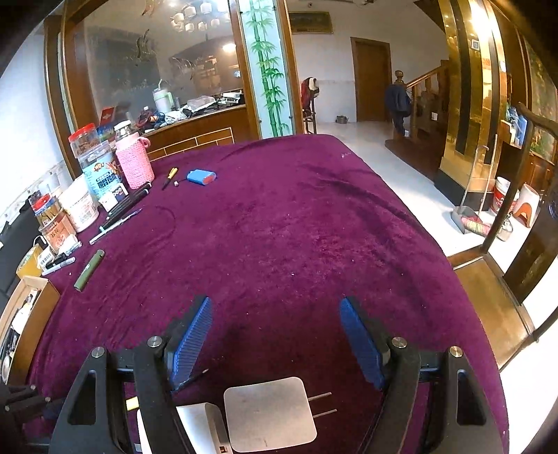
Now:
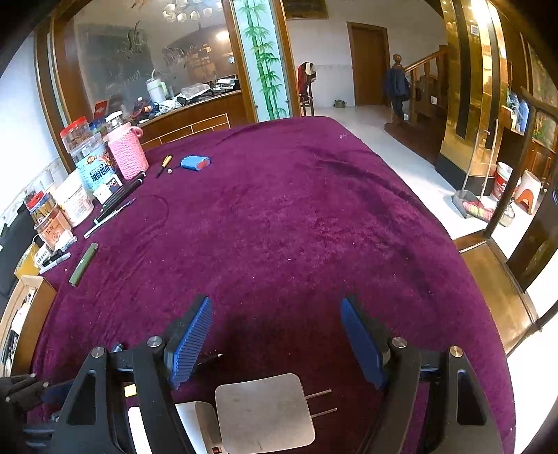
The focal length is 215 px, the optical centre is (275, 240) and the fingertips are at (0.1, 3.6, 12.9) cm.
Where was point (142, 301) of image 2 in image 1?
[150, 309]
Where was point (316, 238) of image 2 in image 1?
[318, 254]
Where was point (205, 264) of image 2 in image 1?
[212, 276]
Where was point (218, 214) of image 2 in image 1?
[225, 230]
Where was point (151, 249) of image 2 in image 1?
[159, 260]
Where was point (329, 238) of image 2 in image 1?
[330, 255]
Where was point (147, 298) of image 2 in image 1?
[155, 306]
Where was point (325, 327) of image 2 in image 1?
[326, 336]
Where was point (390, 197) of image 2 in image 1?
[388, 217]
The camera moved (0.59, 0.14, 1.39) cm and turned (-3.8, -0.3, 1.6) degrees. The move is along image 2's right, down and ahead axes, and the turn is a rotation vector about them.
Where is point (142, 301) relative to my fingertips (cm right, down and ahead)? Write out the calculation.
In image 1: (150, 309)
Lens distortion: too large to triangulate
Depth: about 17.7 cm
Right of the camera: about -13.1 cm
Down from the camera: about 6.0 cm
From the fingertips = (right, down, depth) - fingertips = (-13.1, 6.0, 17.7) - (0.1, 3.6, 12.9) = (-13.2, 2.4, 4.8) cm
Between the fingers? no
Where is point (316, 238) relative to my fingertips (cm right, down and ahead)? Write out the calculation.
In image 1: (318, 254)
Lens distortion: small
Corrected for the turn = (318, 254) rotated by (3.8, 0.3, -1.6) degrees = (319, 239)
Shift in x = 319 - 316 = 3 px, too small to triangulate
Depth: about 20.2 cm
Right of the camera = (x - centre x) * depth / focal length = (316 - 275) * 20.2 / 215 = 3.9 cm
Down from the camera = (y - centre y) * depth / focal length = (238 - 240) * 20.2 / 215 = -0.2 cm
From the fingertips = (right, down, depth) - fingertips = (3.9, -0.2, 20.2) - (0.1, 3.6, 12.9) = (3.8, -3.8, 7.3) cm
Between the fingers? no
